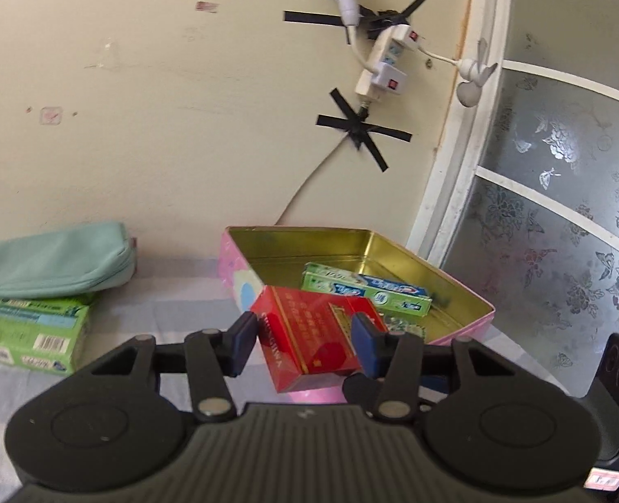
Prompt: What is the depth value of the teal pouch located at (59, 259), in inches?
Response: around 10.6 inches

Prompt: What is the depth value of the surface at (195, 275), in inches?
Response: around 17.0 inches

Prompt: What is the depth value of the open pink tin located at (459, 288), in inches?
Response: around 17.3 inches

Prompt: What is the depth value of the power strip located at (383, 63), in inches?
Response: around 16.2 inches

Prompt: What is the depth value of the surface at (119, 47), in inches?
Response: around 11.1 inches

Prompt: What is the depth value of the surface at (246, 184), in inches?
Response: around 18.9 inches

